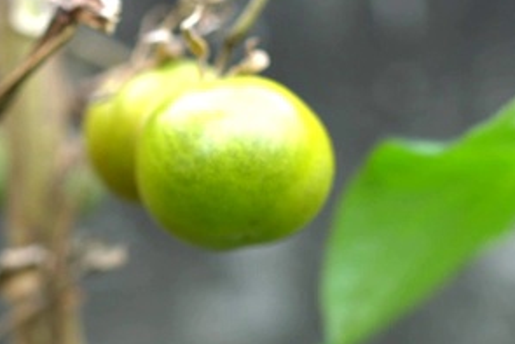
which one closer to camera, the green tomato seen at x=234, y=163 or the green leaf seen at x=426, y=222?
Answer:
Looks like the green tomato.
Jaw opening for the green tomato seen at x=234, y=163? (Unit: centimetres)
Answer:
Maybe 3.1 cm.
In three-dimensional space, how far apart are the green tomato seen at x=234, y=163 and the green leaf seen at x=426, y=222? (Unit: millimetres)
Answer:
It comes to 84 mm.
